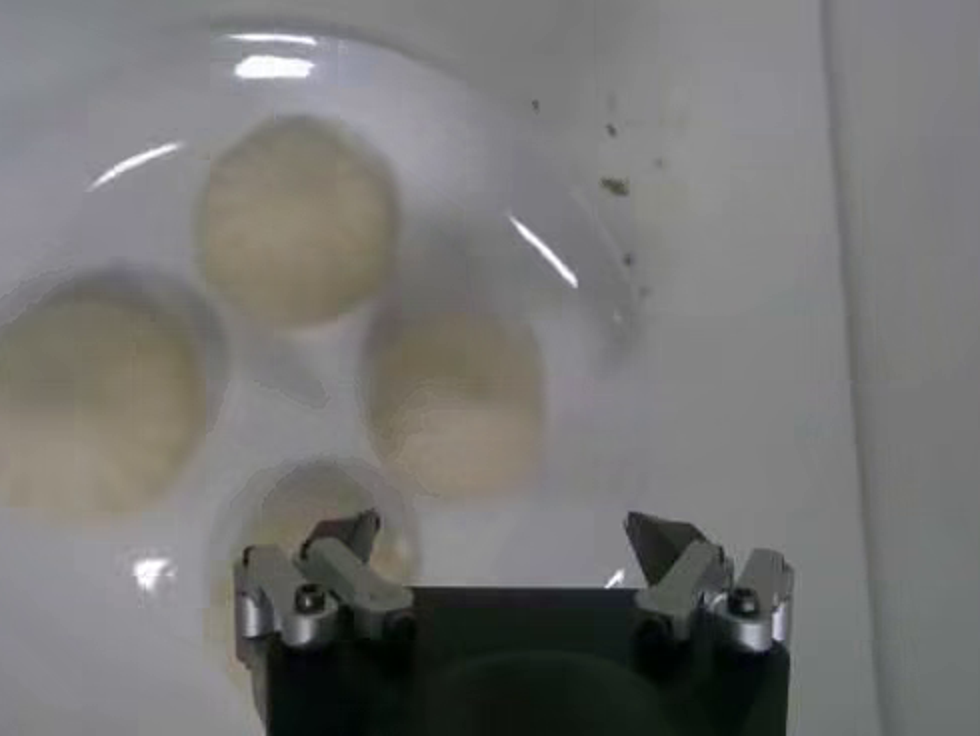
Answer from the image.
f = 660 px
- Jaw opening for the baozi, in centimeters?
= 8.2
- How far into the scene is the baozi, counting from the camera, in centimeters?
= 27.7
